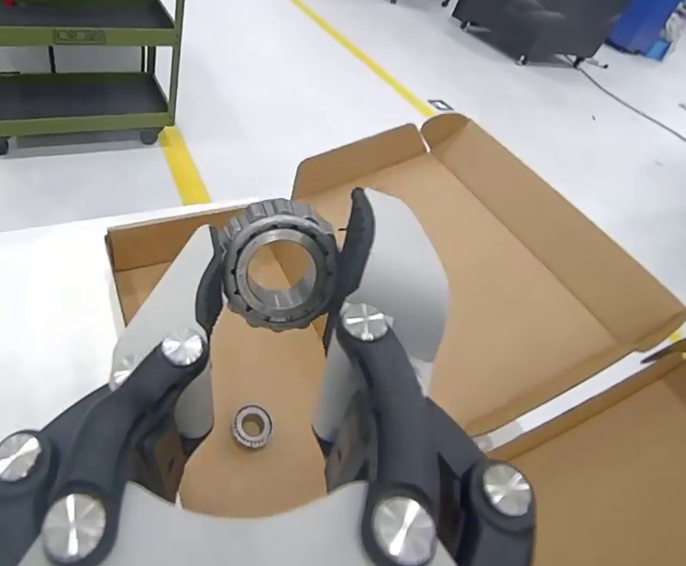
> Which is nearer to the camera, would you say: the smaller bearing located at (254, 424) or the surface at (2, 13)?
smaller bearing located at (254, 424)
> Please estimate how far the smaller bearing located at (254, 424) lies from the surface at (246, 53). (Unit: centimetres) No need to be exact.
201
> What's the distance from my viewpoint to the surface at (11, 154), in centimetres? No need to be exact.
125
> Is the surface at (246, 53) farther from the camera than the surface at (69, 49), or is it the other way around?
surface at (246, 53)
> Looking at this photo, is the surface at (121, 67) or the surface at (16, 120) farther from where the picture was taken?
surface at (121, 67)
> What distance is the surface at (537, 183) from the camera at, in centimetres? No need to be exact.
49
